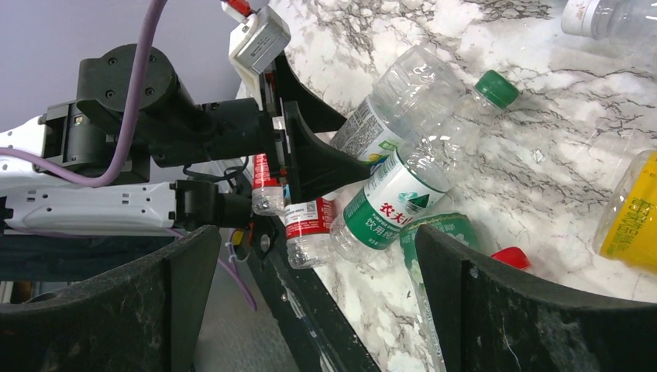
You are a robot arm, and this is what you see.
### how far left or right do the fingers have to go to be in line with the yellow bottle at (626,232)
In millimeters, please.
163 mm right

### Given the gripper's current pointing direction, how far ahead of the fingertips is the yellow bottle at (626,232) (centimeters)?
1.1 cm

